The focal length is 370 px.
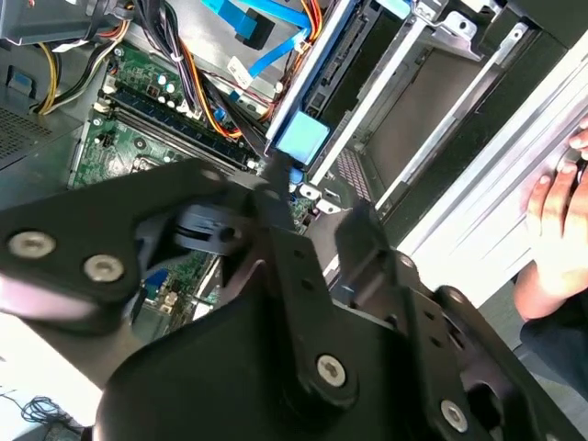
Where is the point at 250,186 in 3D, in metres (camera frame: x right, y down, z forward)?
(-0.014, -0.010, 0.119)

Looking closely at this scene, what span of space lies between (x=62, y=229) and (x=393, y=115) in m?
0.32

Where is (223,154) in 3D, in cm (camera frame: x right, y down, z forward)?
(-6.5, -5.9, 34.5)

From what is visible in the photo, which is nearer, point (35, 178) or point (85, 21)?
point (85, 21)

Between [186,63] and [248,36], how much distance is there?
0.14m

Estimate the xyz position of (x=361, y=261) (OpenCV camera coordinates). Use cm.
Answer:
(2.4, 1.5, 12.8)

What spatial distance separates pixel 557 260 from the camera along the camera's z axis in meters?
0.40

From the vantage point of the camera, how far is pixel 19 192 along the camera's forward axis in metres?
0.30

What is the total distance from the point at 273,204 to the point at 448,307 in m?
0.06

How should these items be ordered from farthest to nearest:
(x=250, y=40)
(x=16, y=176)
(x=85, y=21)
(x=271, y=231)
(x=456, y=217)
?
(x=456, y=217), (x=16, y=176), (x=85, y=21), (x=250, y=40), (x=271, y=231)

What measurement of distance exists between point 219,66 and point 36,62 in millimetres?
169

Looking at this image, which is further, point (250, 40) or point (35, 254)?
point (250, 40)

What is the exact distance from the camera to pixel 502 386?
92mm

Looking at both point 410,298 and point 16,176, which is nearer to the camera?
point 410,298

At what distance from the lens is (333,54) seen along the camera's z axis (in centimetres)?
19.8

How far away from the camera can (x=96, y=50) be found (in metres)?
0.32

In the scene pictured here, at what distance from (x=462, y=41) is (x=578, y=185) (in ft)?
0.86

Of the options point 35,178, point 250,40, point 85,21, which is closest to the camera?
point 250,40

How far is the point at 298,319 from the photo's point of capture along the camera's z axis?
0.07 meters

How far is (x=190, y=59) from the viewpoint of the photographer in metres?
0.28

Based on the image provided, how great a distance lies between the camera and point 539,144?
375 mm

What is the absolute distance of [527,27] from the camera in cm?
17.2

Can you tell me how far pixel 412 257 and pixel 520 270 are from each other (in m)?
0.17
